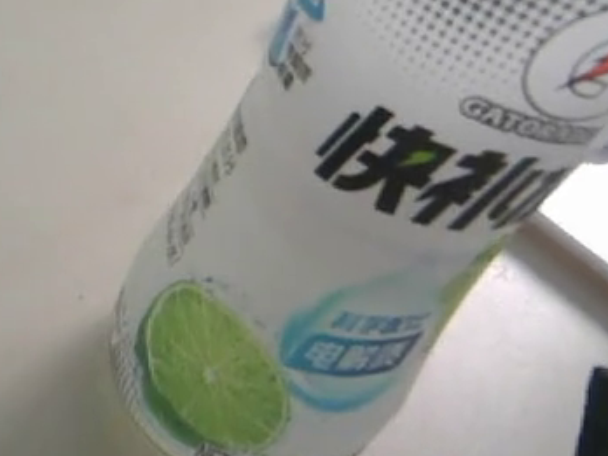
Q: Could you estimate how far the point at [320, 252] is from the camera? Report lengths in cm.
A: 15.1cm.
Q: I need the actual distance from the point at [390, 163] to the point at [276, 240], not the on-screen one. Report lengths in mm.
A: 29mm.
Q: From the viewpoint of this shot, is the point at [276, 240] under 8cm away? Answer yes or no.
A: No.
